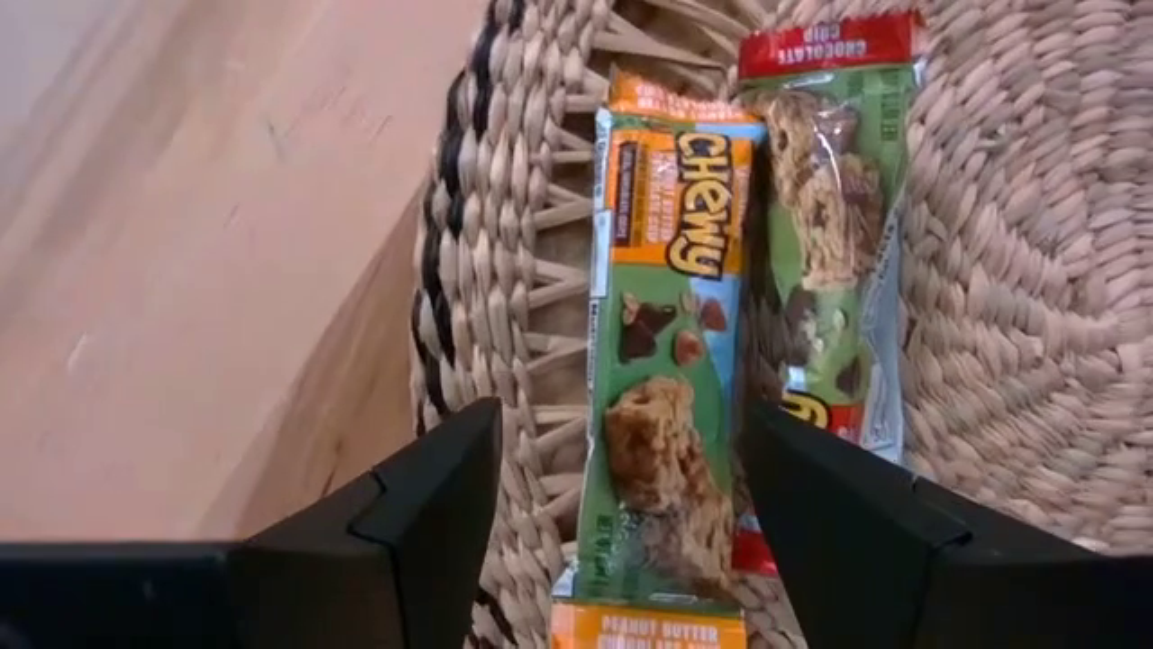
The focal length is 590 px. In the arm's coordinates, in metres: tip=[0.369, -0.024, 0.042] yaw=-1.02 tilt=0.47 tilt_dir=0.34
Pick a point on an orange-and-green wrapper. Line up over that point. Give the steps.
Orange-and-green wrapper: at (665, 343)
Where the gripper would land: (620, 427)
Offset right in the image ≈ 0.010 m
Offset up in the image ≈ 0.018 m
Image right, in the arm's axes = (cos(yaw), sin(yaw)) = (cos(-1.02), sin(-1.02)) = (0.523, -0.852)
Image up, in the arm's axes = (-sin(yaw), cos(yaw)) = (0.852, 0.523)
Move = offset right × image right + offset up × image up = 0.010 × (0.523, -0.852) + 0.018 × (0.852, 0.523) = (0.021, 0.001) m
Target = tip + move = (0.369, -0.024) + (0.021, 0.001) = (0.390, -0.023) m
Distance to move = √(0.021² + 0.001²) = 0.021 m
Already lined up (within 0.02 m)? 0.021 ≥ 0.02, so no
